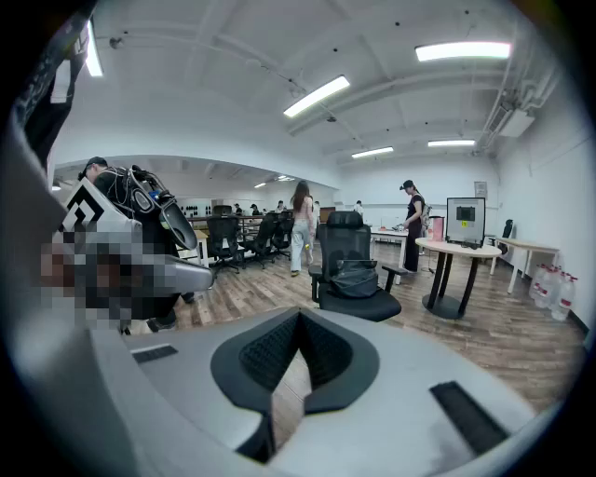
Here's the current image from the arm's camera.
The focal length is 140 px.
### I'd like the distance from the camera to pixel (318, 261). Give it in m.
3.1m.

### How much distance lies between pixel (350, 212) and pixel (281, 265), point to point, in m?
1.9m.

### Does pixel (281, 265) lie farther from the camera than pixel (350, 212)? Write 1 for yes and 0 for no.
1

